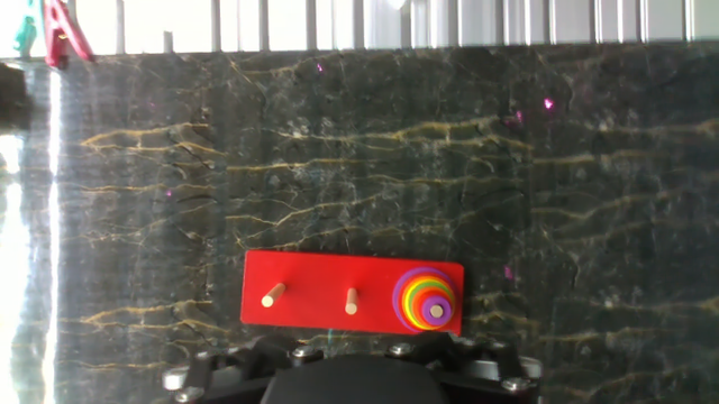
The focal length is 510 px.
what depth is pixel column 127, row 187 at
[A] 42.4 cm [B] 16.6 cm [C] 26.6 cm
Answer: A
Distance between pixel column 127, row 187 and pixel column 289, row 266 please
[A] 29.1 cm [B] 15.0 cm
Answer: B
What is the distance between pixel column 645, row 119 and pixel column 283, row 42, measured point to point?
[A] 19.8 cm [B] 31.1 cm [C] 12.6 cm [D] 49.0 cm
Answer: B
what is distance of pixel column 588, row 39 to the camera
[A] 13.4 cm [B] 24.0 cm [C] 43.1 cm [D] 7.5 cm
Answer: C
what is distance of pixel column 69, row 205 to the camera
[A] 42.3 cm [B] 69.4 cm
Answer: A
